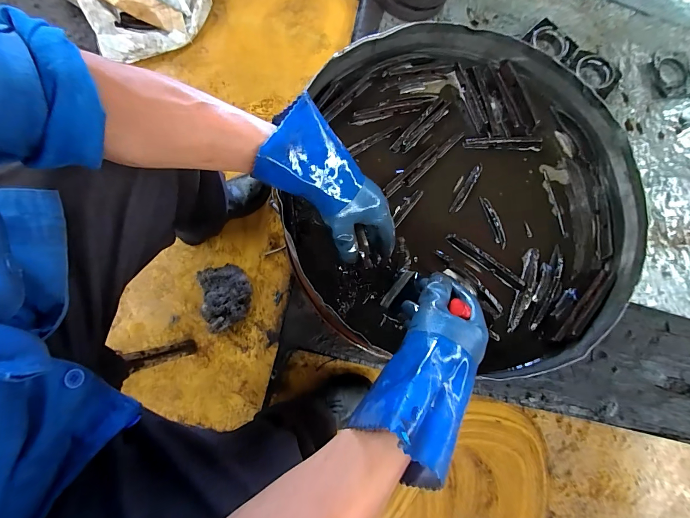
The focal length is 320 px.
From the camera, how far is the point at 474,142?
576 millimetres

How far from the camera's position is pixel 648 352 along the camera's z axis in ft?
2.89

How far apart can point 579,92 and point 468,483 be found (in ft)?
2.91

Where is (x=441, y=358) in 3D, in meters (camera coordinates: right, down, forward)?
(0.085, 0.089, 0.292)

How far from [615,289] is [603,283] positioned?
20mm

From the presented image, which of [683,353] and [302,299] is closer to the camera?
[302,299]

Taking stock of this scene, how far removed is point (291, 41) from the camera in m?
1.02

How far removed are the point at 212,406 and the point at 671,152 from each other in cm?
152.1

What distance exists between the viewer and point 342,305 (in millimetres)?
503

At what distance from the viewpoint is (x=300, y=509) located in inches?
9.99

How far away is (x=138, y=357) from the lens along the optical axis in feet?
1.96

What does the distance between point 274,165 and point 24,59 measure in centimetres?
20.9

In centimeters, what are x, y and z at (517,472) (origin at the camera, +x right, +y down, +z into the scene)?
(43.2, 53.3, 83.0)

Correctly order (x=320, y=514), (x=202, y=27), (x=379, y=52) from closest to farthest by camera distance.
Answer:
(x=320, y=514) < (x=379, y=52) < (x=202, y=27)

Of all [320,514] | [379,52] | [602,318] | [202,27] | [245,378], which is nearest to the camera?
[320,514]

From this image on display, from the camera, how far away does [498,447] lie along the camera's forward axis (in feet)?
2.74

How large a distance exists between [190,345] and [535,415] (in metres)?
0.89

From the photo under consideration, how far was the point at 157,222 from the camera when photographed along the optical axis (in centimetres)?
44.5

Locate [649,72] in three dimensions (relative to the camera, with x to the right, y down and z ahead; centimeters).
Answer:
(99.4, -61.0, 106.9)

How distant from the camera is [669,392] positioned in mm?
863

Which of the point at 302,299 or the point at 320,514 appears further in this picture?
the point at 302,299

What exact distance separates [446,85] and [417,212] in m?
0.26
